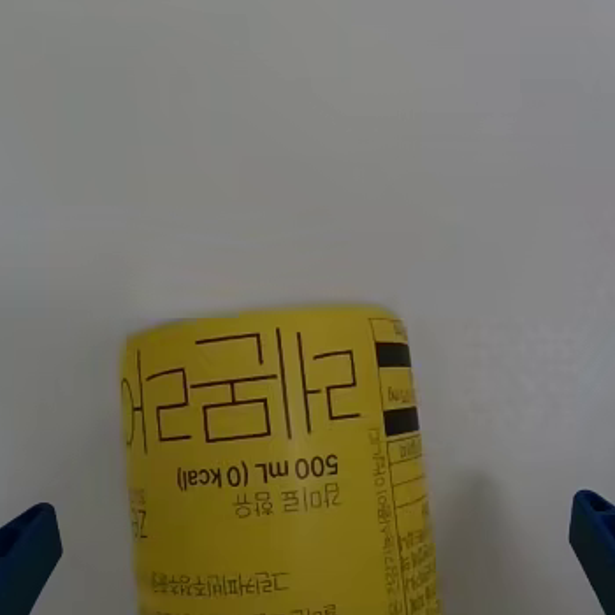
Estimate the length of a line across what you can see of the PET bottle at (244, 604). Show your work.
Physical span ≈ 5.9 cm
Edges: (139, 614), (439, 588)
Apparent span = √((439 - 139)² + (614 - 588)²) = 301 px
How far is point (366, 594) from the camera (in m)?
0.124
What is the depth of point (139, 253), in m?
0.193
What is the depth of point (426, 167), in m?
0.188
